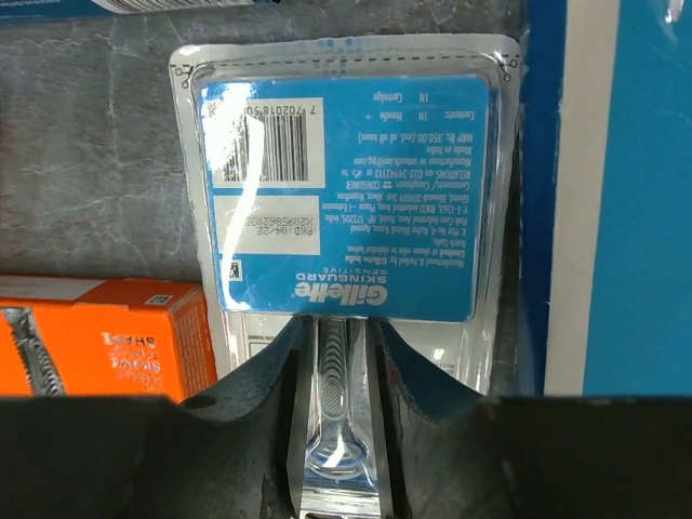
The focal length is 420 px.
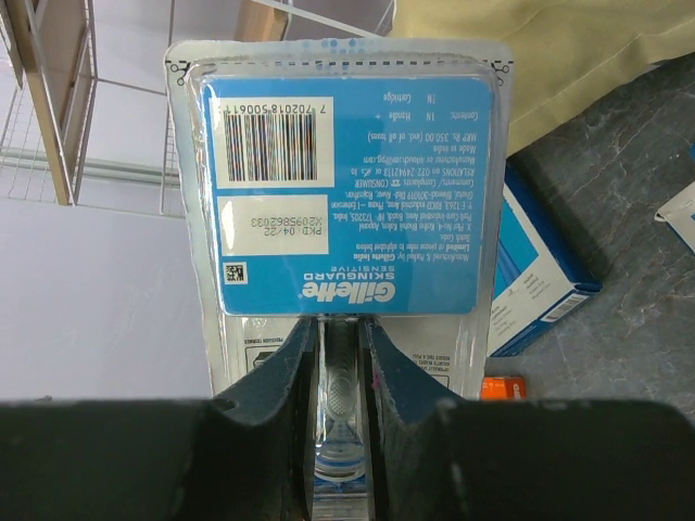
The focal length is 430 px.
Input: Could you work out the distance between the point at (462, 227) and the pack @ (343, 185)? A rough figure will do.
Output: 4 cm
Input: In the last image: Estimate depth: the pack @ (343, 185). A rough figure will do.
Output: 12 cm
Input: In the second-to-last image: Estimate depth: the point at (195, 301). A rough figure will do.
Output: 15 cm
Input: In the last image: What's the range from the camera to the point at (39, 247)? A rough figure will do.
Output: 77 cm
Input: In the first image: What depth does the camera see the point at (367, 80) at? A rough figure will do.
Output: 11 cm
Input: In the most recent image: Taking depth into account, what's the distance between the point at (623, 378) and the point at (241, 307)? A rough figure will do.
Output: 31 cm
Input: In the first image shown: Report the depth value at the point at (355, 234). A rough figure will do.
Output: 12 cm
